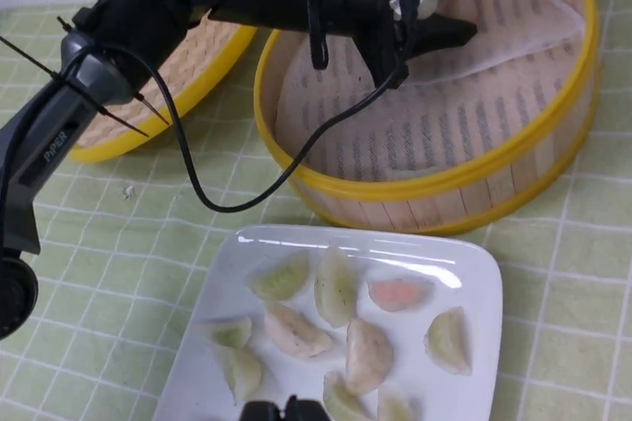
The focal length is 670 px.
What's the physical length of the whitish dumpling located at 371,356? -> 4.9 cm.
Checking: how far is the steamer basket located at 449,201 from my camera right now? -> 47.4 cm.
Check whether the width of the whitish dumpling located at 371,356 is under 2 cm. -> Nope.
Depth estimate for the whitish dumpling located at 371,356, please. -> 47.6 cm.
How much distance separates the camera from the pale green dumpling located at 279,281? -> 52.7 cm.
